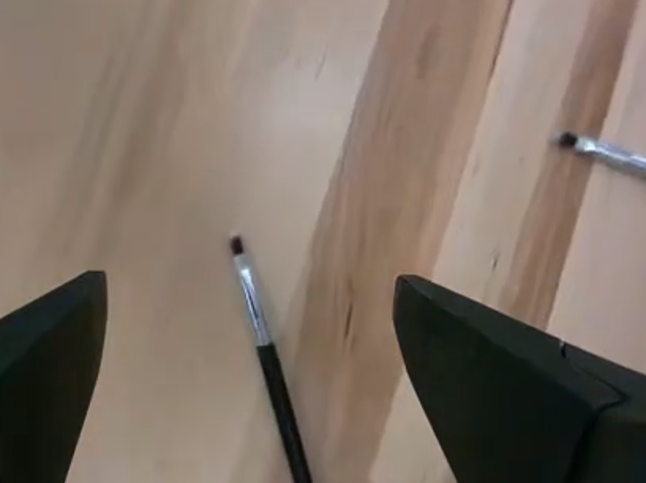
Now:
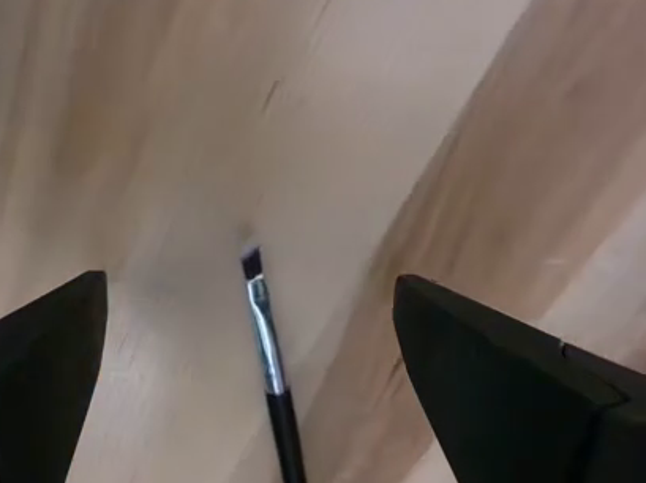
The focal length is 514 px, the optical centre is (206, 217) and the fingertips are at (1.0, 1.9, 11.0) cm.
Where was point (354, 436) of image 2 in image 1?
[330, 391]
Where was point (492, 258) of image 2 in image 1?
[385, 238]
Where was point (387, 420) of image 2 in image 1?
[351, 371]
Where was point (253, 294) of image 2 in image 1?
[240, 265]
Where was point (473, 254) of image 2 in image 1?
[373, 236]
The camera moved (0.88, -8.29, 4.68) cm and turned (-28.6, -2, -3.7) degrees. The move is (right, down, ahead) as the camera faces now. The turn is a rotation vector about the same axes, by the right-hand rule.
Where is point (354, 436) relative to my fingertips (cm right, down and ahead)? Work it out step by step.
In image 1: (330, 391)
Lens distortion: small
With the camera's turn undone = (330, 391) rotated by (28.6, 2, 3.7) degrees = (341, 136)
Shift in y = 136 − 436 = -300 px
Pixels from centre = 136 − 217 = -81 px
Depth = (focal length × move down − pixels from centre × move ahead) / shift = (514 × (-8.29) − (-81) × 4.68) / (-300) = (-4261.06 − (-379.08)) / (-300) = -3881.98 / (-300) = 12.9 cm
Right of the camera = (x − centre x) × depth / focal length = (354 − 206) × 12.9 / 514 = 3.7 cm
Down from the camera = (y − centre y) × depth / focal length = (436 − 217) × 12.9 / 514 = 5.5 cm
Offset = (right, down, depth) − fingertips = (3.7, 5.5, 12.9) − (1.0, 1.9, 11.0) = (2.7, 3.6, 1.9) cm
Is that point where the fingertips would close? no
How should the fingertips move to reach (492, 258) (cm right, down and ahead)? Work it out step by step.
In image 1: (385, 238)
Lens distortion: small
With the camera's turn undone = (385, 238) rotated by (28.6, 2, 3.7) degrees = (434, -24)
Shift in y = -24 − 258 = -282 px
Pixels from centre = -24 − 217 = -241 px
Depth = (focal length × move down − pixels from centre × move ahead) / shift = (514 × (-8.29) − (-241) × 4.68) / (-282) = (-4261.06 − (-1127.88)) / (-282) = -3133.18 / (-282) = 11.1 cm
Right of the camera = (x − centre x) × depth / focal length = (492 − 206) × 11.1 / 514 = 6.2 cm
Down from the camera = (y − centre y) × depth / focal length = (258 − 217) × 11.1 / 514 = 0.9 cm
Offset = (right, down, depth) − fingertips = (6.2, 0.9, 11.1) − (1.0, 1.9, 11.0) = (5.2, -1.0, 0.1) cm
Is that point where the fingertips would close? no
